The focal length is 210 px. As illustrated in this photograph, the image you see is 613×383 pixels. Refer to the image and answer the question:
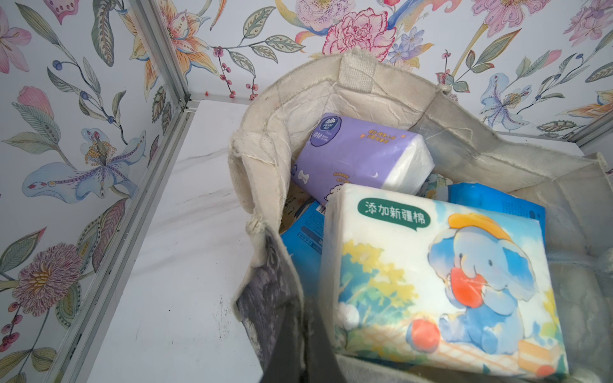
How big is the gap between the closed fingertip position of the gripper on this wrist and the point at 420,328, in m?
0.059

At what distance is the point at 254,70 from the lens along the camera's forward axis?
54.6 cm

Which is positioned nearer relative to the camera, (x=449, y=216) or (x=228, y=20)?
(x=449, y=216)

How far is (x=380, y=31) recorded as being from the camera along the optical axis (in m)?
0.472

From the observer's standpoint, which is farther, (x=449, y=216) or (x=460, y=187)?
(x=460, y=187)

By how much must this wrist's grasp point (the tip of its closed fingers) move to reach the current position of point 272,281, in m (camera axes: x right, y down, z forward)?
(-0.015, -0.009, 0.004)

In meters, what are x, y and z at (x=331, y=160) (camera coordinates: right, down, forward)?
(0.026, -0.023, 0.201)

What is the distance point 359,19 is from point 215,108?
387 millimetres

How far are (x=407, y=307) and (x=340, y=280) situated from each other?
0.035m

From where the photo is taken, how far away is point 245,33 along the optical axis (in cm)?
48.0

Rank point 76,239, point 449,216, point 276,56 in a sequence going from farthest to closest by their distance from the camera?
point 276,56, point 76,239, point 449,216

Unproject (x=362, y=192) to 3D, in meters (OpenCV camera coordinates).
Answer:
(0.036, 0.004, 0.133)

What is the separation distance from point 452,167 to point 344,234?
166 mm

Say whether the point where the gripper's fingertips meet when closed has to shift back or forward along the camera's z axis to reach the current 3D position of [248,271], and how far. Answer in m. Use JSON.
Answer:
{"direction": "forward", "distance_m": 0.022}

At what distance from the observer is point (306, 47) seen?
49.9cm

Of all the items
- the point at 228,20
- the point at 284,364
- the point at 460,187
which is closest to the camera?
the point at 284,364

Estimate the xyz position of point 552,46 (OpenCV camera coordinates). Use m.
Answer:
(0.568, -0.299, 0.488)

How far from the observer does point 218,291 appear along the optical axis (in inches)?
13.87

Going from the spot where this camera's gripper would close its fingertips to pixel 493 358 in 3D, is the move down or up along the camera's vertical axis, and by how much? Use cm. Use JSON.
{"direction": "down", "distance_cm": 2.8}

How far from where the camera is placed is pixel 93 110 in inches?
14.11

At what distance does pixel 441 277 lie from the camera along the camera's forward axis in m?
0.115

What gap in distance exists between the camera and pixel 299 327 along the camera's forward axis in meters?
0.076

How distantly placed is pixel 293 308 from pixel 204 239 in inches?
14.05

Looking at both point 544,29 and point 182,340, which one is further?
point 544,29

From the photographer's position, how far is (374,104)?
0.218 m

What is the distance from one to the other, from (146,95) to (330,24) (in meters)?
0.432

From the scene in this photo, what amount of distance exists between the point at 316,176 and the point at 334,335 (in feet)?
0.424
